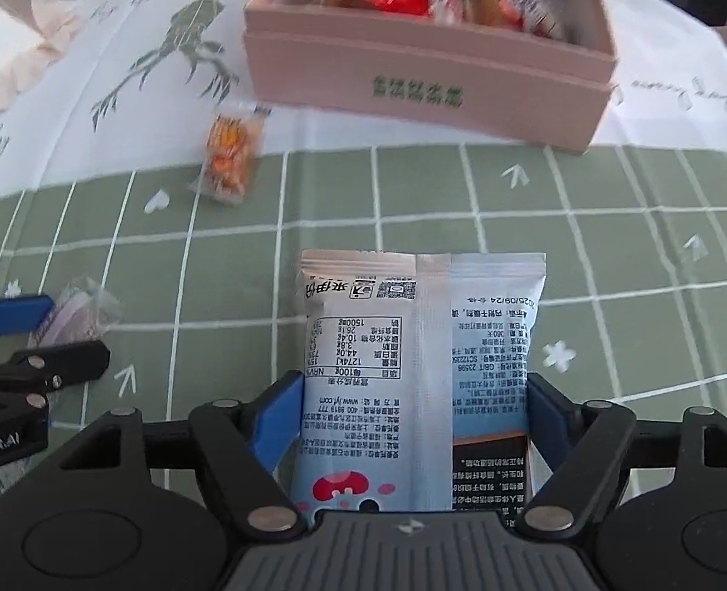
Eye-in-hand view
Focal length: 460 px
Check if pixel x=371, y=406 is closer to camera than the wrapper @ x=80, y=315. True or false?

true

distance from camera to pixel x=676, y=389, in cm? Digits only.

17.5

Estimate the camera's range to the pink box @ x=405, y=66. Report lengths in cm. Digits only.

21.5

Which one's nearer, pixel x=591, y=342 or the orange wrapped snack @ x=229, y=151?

pixel x=591, y=342

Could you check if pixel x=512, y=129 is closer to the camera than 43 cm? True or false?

true

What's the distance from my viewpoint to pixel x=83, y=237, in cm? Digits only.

22.9

